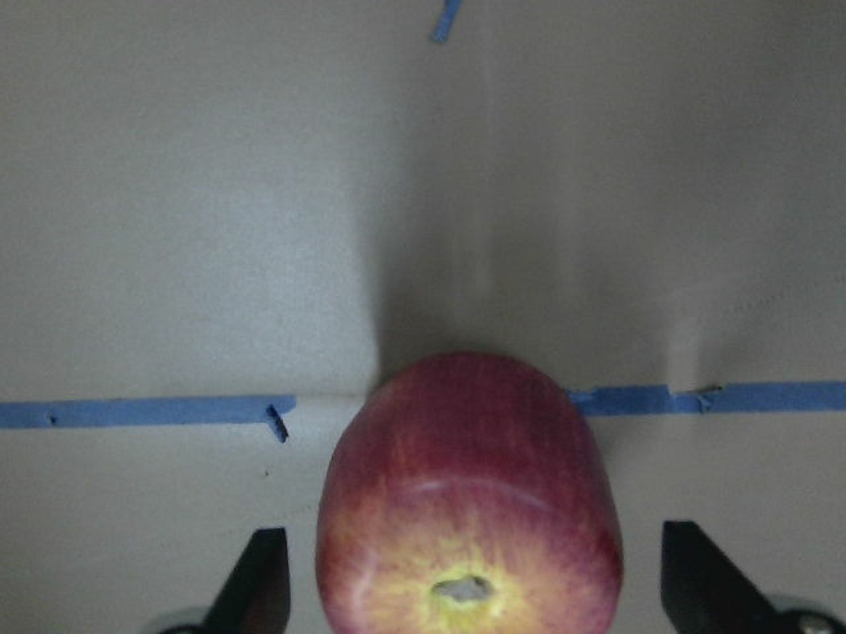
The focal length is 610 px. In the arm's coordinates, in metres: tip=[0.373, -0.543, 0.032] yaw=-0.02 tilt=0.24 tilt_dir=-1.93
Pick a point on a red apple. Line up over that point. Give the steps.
Red apple: at (468, 518)
Going straight down, the gripper lands at: (470, 538)
Error right in the image ≈ -0.001 m
Error up in the image ≈ 0.027 m
Image right, in the arm's axes = (cos(yaw), sin(yaw)) = (cos(-0.02), sin(-0.02)) = (1.000, -0.020)
Image up, in the arm's axes = (-sin(yaw), cos(yaw)) = (0.020, 1.000)
Move = error right × image right + error up × image up = -0.001 × (1.000, -0.020) + 0.027 × (0.020, 1.000) = (0.000, 0.027) m
Goal = tip + move = (0.373, -0.543) + (0.000, 0.027) = (0.373, -0.516) m
Distance to move = √(0.000² + 0.027²) = 0.027 m
Lined up before the move (within 0.02 m)? 0.027 ≥ 0.02, so no
